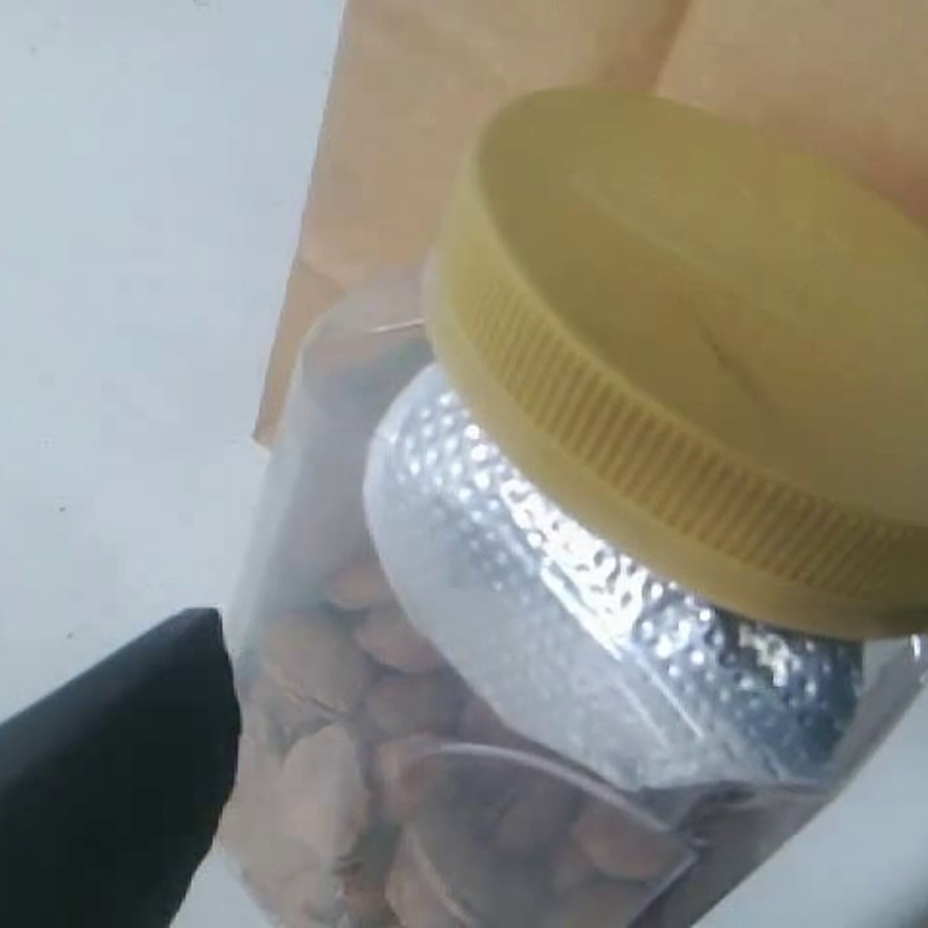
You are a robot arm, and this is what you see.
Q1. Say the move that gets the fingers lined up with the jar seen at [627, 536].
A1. 0.1 in to the right, 1.0 in up

